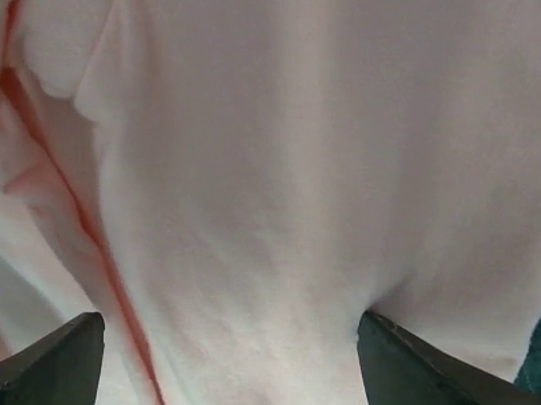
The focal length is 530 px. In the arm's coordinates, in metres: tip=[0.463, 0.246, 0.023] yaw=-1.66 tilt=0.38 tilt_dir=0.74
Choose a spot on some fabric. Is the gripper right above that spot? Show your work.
Fabric: at (225, 139)
Where the gripper would land: (236, 308)
Offset right in the picture ≈ -0.003 m
Offset up in the picture ≈ 0.052 m
Picture right, in the arm's axes = (cos(yaw), sin(yaw)) = (cos(-1.66), sin(-1.66)) = (-0.089, -0.996)
Picture up, in the arm's axes = (-sin(yaw), cos(yaw)) = (0.996, -0.089)
Move = offset right × picture right + offset up × picture up = -0.003 × (-0.089, -0.996) + 0.052 × (0.996, -0.089) = (0.052, -0.002) m
Target = tip + move = (0.463, 0.246) + (0.052, -0.002) = (0.515, 0.244) m
Distance to move = √(0.052² + (-0.002)²) = 0.052 m
Lined up (within 0.02 m)? 0.052 ≥ 0.02, so no
